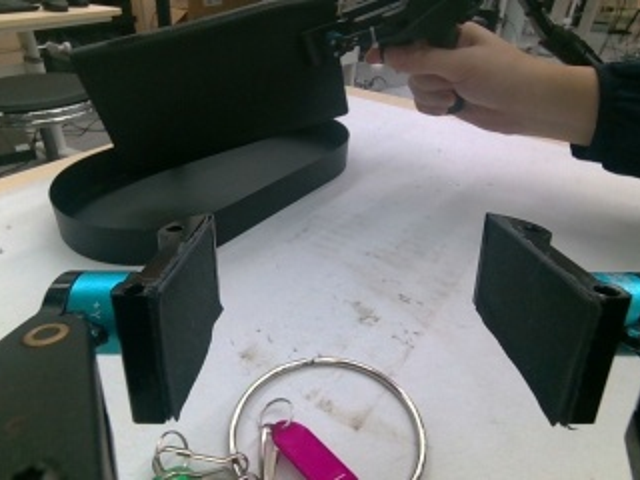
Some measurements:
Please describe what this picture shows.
Two black gripper jaws are positioned above a large metal ring with keys and a pink tag on a white table, while a person's hand holds a black device near a dark oval tray in the background.

camera to the pink tag located at (311, 453) distance pls
I need it in cm.
18.2 cm.

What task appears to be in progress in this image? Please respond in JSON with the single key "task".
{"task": "handling a key ring on a table with a gripper"}

I want to know how far pixel (615, 453) is from the camera. I need it in cm.
20.0 cm.

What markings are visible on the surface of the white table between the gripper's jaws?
Dark smudges and scuff marks

Tell me which of pixel (127, 73) and pixel (35, 163) sits nearer to the lens.
Pixel (127, 73).

Which of these is closer to the viewer: pixel (411, 221) or pixel (205, 373)?
Pixel (205, 373).

